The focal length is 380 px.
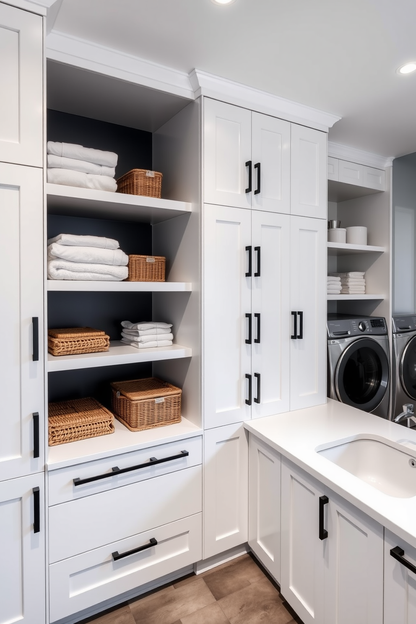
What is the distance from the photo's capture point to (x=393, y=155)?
280 centimetres

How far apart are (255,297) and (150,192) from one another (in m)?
0.74

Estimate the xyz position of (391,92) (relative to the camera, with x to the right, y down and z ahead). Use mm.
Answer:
(920, -1101, 1916)

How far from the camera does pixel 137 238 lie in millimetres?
2232

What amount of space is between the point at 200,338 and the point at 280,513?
0.88 m

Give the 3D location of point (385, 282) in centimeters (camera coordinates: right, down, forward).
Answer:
(133, -23, 287)

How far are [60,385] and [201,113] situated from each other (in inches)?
60.0

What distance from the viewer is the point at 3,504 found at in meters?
1.42

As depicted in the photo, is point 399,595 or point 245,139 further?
point 245,139

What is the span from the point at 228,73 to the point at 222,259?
850 mm

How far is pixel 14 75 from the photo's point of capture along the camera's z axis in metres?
1.35

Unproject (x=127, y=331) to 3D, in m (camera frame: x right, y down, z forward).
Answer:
(-0.43, 0.10, 2.04)

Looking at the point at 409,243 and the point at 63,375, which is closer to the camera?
the point at 63,375

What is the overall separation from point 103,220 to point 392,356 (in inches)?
86.4

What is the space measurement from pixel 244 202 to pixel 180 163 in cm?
40

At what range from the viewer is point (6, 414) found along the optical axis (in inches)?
55.0

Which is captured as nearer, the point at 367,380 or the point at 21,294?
the point at 21,294

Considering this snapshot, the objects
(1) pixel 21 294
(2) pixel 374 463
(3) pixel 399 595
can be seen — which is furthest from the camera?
(2) pixel 374 463

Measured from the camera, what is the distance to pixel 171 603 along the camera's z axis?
68.5 inches

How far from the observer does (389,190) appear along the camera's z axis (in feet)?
9.31

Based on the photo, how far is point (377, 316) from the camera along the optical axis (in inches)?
114

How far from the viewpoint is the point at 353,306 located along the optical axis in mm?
3125

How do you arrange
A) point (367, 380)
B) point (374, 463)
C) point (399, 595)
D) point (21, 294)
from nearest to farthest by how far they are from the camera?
point (399, 595) < point (21, 294) < point (374, 463) < point (367, 380)
